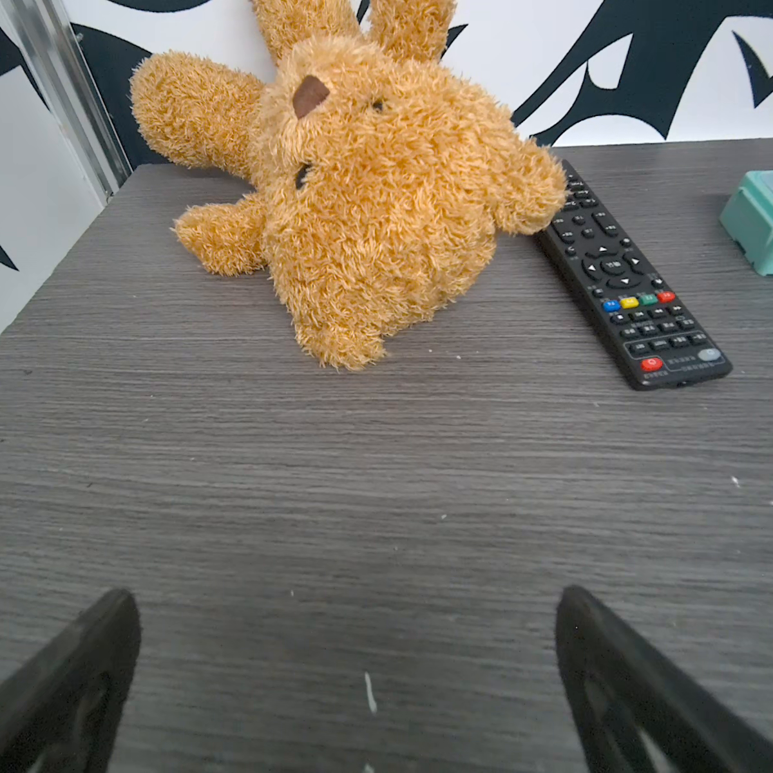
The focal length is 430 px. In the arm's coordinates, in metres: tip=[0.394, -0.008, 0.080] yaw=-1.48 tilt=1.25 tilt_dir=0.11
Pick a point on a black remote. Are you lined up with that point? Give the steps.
Black remote: at (663, 350)
Going straight down, the gripper lands at: (355, 690)
Gap right in the image ~ 0.152 m
Gap up in the image ~ 0.118 m
Image right, in the arm's axes = (cos(yaw), sin(yaw)) = (cos(-1.48), sin(-1.48)) = (0.091, -0.996)
Image up, in the arm's axes = (-sin(yaw), cos(yaw)) = (0.996, 0.091)
Move = gap right * image right + gap up * image up = 0.152 * (0.091, -0.996) + 0.118 * (0.996, 0.091) = (0.131, -0.141) m
Target = tip + move = (0.394, -0.008) + (0.131, -0.141) = (0.525, -0.149) m
Length of the move = sqrt(0.131**2 + (-0.141)**2) = 0.192 m
Lined up (within 0.02 m)? 0.192 >= 0.02, so no
